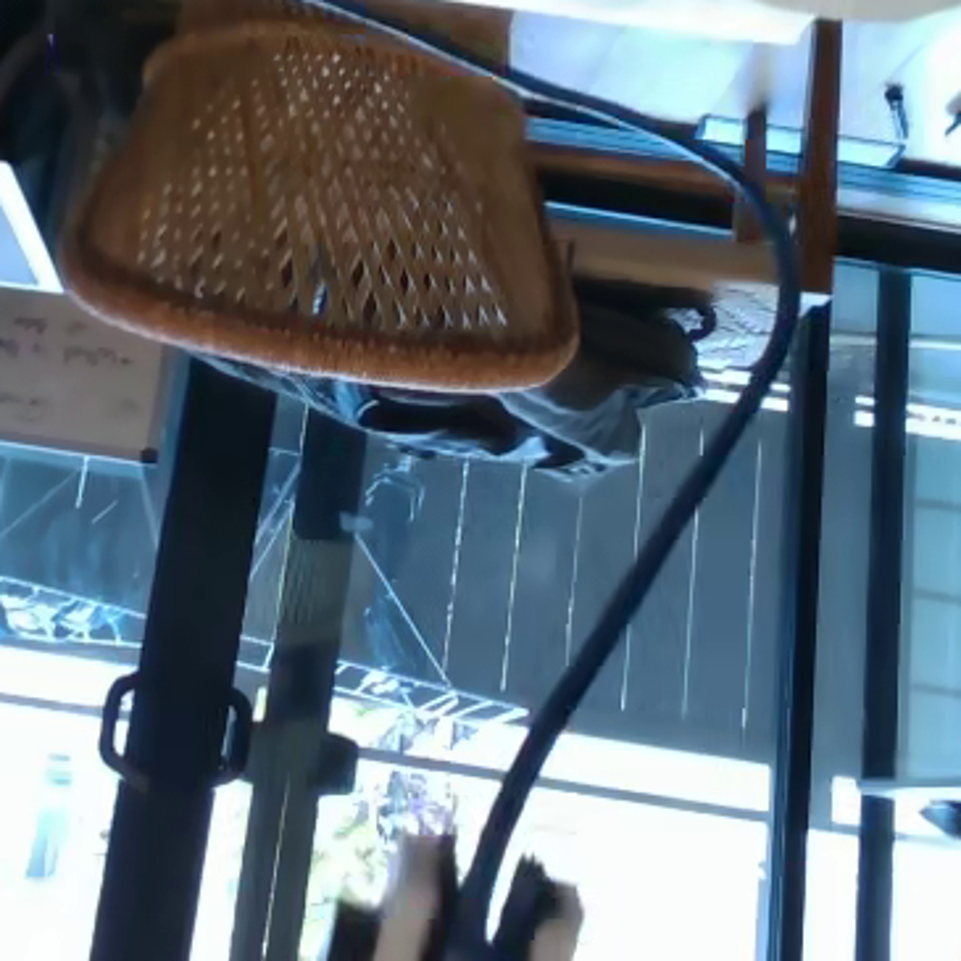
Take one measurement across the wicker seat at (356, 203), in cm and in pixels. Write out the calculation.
Actual span: about 43.5 cm
Opposite edges: (109, 150), (557, 247)
Span in pixels = sqrt((557 - 109)^2 + (247 - 150)^2) = 458 px
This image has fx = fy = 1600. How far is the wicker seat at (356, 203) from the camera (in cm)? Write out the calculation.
Depth = focal length * actual span / span in pixels = 1600 * 43.5 / 458 = 152.0 cm
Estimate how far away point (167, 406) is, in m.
2.344
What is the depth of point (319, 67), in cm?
148.9
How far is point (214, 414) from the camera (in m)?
2.325
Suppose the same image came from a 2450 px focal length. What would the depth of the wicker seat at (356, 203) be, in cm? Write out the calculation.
Depth = focal length * actual span / span in pixels = 2450 * 43.5 / 458 = 232.7 cm
